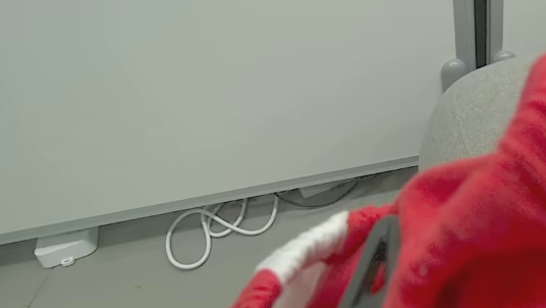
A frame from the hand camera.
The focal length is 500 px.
Prompt: What distance is the spot at pixel 100,97 from the camera at in centimetres? Digits only.
Response: 81.0

Prompt: How far is the plug block @ 66,247 beyond the spot at pixel 387,237 as seen from the camera in centimetres? Digits only.
Response: 88.1

Prompt: Out of the spot at pixel 462,58 and the spot at pixel 194,174, which is closer in?
Response: spot at pixel 462,58

Prompt: Between the spot at pixel 256,215 and the plug block @ 66,247, how far is it in centimetres? Digits only.
Response: 32.5

Prompt: Out of the spot at pixel 421,10 and the spot at pixel 256,215, which is closer in?
Response: spot at pixel 421,10

